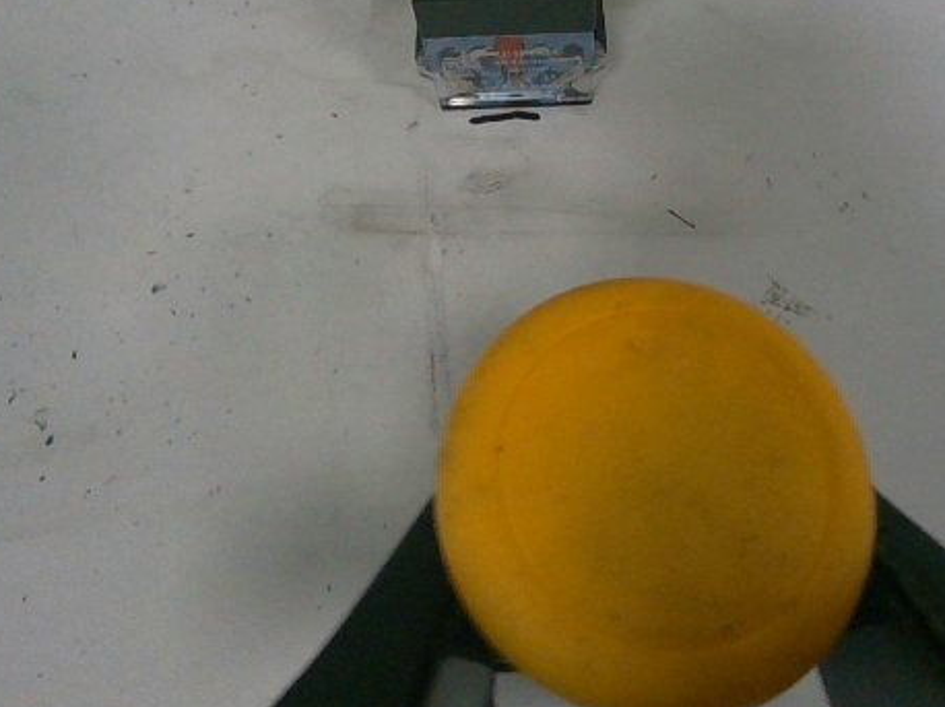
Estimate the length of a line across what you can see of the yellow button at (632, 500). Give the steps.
True span ~ 3.7 cm
Opposite edges: (438, 500), (873, 500)
Span in the image = 873 - 438 = 435 px
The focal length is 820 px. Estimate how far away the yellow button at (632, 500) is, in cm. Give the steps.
Depth = focal length * true span / span in the image = 820 * 3.7 / 435 = 7.0 cm
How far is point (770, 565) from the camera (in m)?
0.065
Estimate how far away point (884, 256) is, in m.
0.157
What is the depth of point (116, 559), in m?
0.142
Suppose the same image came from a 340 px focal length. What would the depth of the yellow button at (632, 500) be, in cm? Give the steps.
Depth = focal length * true span / span in the image = 340 * 3.7 / 435 = 2.9 cm
